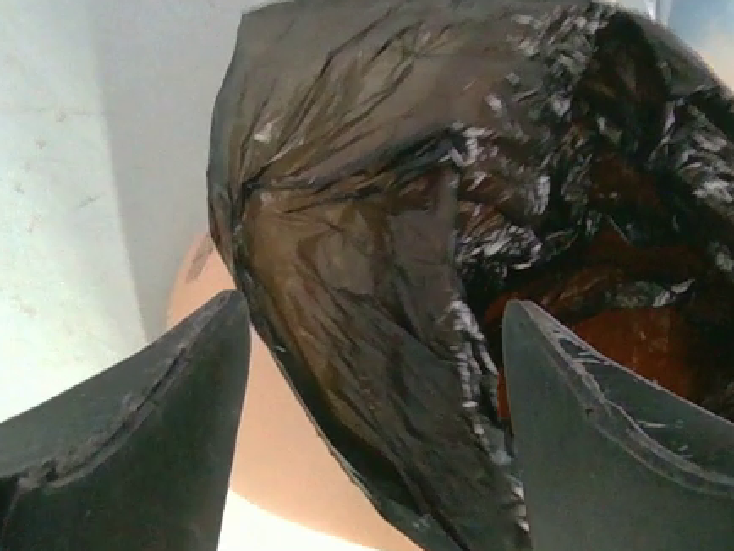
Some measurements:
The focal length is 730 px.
In gripper-forward terms, how far away is the trash bag at pixel x=487, y=149 from the tips, in cm? Format: JSON
=> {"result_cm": 8.3}
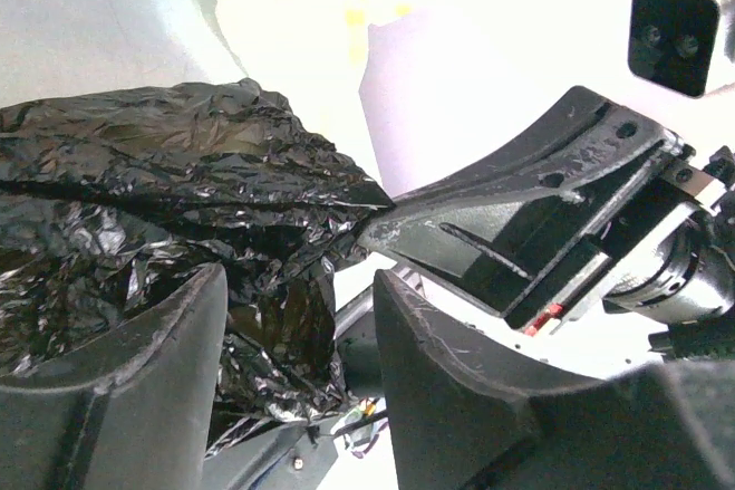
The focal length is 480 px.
In gripper-forward terms, how far away is the black trash bag at pixel x=28, y=217 from the tips, in cm? Format: JSON
=> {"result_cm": 1.0}
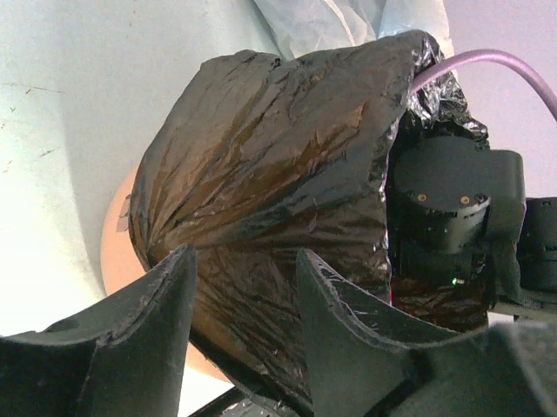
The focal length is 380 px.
In gripper-forward terms, how far away is the trash bag at pixel x=262, y=177 from the tips, in cm? Format: JSON
=> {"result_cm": 2.6}
